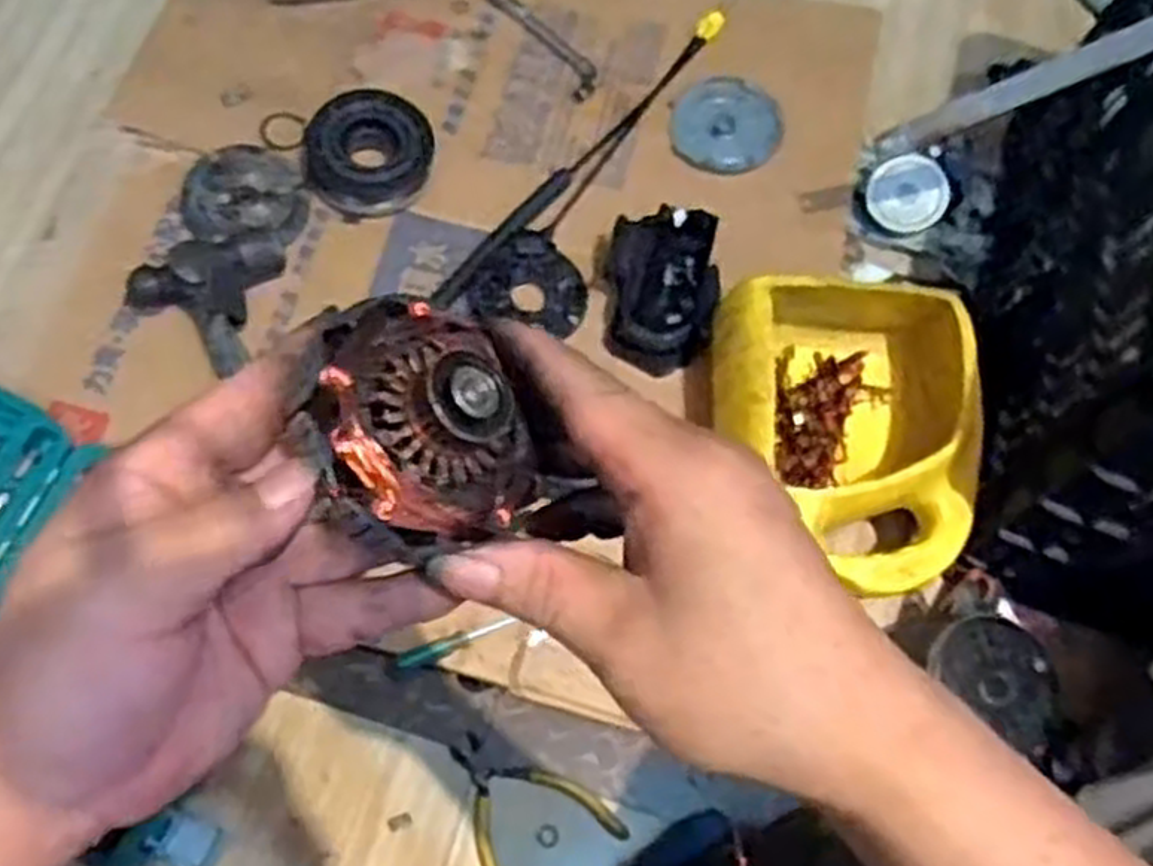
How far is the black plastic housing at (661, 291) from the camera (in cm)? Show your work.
Opposite edges: (663, 205), (663, 376)
True size: about 13.5 cm
Size in pixels = 376 - 205 = 171 px
Focal length: about 1100 px
Distance from the camera = focal length * true size / size in pixels = 1100 * 13.5 / 171 = 86.8 cm
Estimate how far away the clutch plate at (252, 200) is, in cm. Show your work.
Opposite edges: (179, 197), (310, 198)
True size: about 10.9 cm
Size in pixels = sqrt((310 - 179)^2 + (198 - 197)^2) = 131 px
Distance from the camera = focal length * true size / size in pixels = 1100 * 10.9 / 131 = 91.5 cm
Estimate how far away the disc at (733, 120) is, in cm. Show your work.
Opposite edges: (668, 127), (785, 127)
True size: about 10.3 cm
Size in pixels = 785 - 668 = 117 px
Distance from the camera = focal length * true size / size in pixels = 1100 * 10.3 / 117 = 96.8 cm
